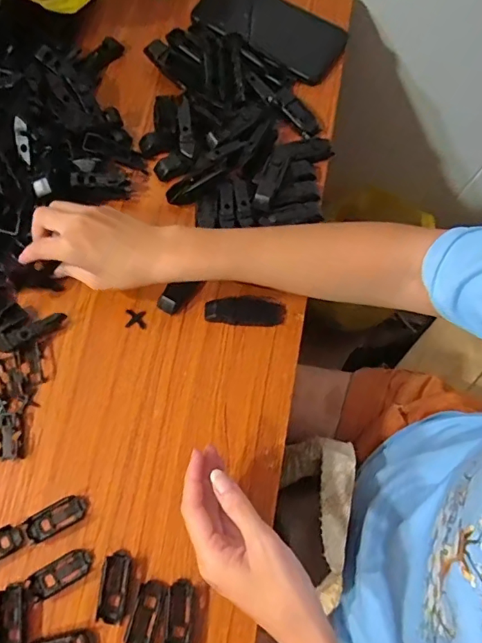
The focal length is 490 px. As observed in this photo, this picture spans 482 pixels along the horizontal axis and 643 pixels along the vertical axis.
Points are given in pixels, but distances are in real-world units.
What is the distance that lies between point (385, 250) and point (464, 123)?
40.9 centimetres

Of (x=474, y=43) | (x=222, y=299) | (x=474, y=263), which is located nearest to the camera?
(x=474, y=263)

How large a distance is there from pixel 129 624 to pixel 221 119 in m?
0.451

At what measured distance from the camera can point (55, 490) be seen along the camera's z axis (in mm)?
397

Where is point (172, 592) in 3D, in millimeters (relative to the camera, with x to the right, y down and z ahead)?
(-56, 213, 383)

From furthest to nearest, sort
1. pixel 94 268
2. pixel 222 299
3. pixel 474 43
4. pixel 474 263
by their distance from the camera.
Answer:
pixel 474 43, pixel 222 299, pixel 94 268, pixel 474 263

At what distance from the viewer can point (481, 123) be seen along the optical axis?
657 mm

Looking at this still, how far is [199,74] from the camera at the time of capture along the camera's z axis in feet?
1.653

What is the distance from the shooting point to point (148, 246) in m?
0.390

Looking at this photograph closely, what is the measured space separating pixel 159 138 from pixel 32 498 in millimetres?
353

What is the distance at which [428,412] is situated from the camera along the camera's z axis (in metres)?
0.574

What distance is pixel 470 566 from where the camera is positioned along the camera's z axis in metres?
0.302

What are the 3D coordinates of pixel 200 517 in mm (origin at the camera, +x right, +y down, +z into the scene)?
(-29, 131, 328)

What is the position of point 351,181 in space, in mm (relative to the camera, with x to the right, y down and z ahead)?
(185, -243, 882)

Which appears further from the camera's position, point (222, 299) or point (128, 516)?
point (222, 299)

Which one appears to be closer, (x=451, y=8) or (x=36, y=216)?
(x=36, y=216)

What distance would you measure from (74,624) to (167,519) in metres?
0.103

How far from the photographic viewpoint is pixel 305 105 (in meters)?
0.535

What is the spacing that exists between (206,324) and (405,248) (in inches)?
7.04

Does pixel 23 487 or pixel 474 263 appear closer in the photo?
pixel 474 263

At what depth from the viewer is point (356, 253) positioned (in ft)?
1.229

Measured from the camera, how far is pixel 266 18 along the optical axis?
599mm

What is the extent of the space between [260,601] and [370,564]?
0.616 feet
